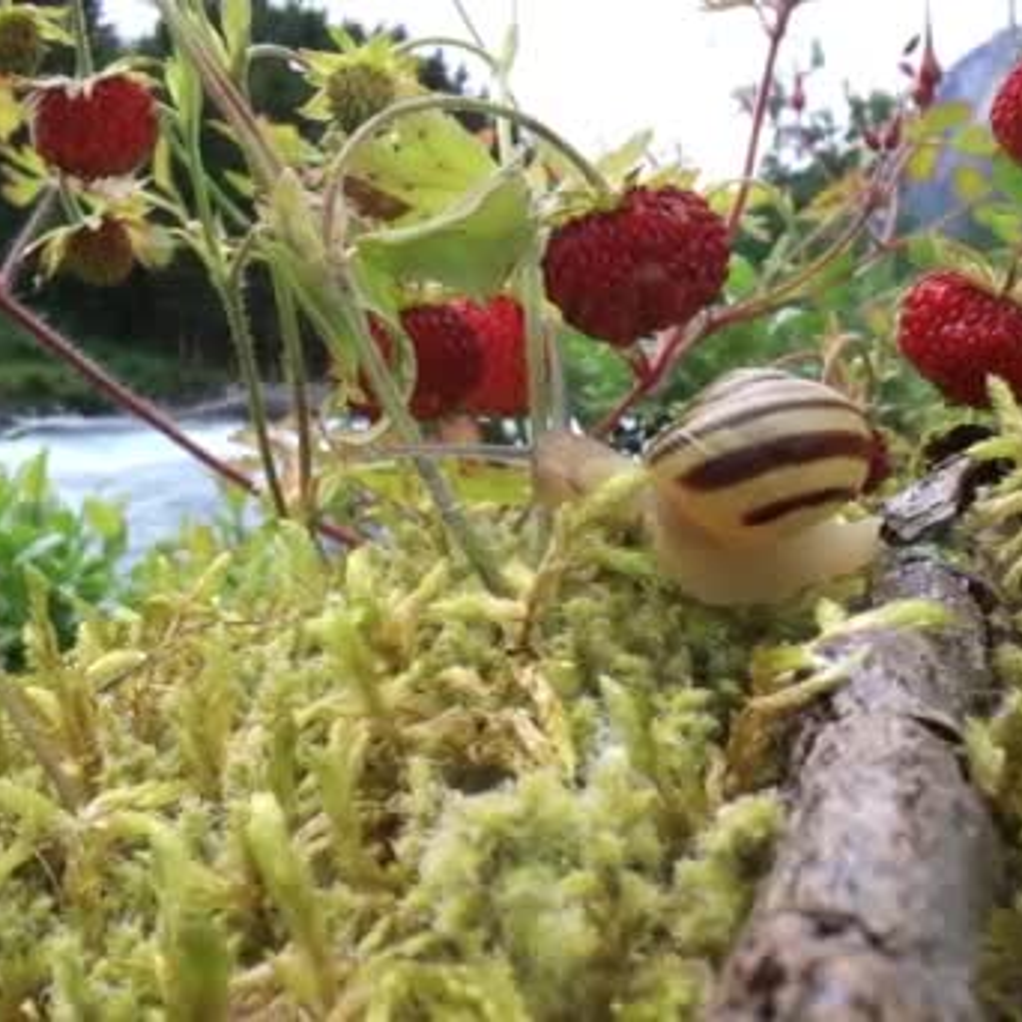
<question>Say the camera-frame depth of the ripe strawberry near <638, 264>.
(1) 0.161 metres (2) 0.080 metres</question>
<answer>1</answer>
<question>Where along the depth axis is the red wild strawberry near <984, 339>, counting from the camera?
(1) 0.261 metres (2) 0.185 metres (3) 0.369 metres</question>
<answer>2</answer>
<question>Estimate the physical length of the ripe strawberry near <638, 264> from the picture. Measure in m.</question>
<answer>0.015 metres</answer>
